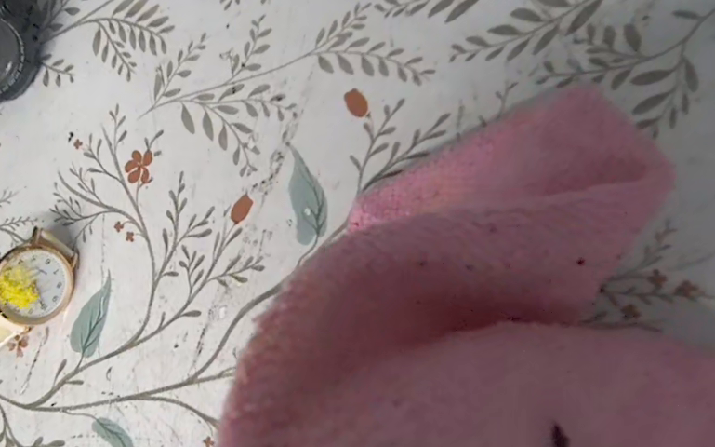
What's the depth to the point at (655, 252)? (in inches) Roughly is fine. Approx. 7 inches.
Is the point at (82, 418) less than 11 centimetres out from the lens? No.
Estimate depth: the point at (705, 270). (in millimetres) Approx. 184 millimetres.
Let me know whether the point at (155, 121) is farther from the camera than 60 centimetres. No.
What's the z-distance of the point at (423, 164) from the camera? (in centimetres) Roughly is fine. Approx. 20 centimetres.
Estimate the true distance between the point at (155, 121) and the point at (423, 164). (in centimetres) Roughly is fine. Approx. 10 centimetres.
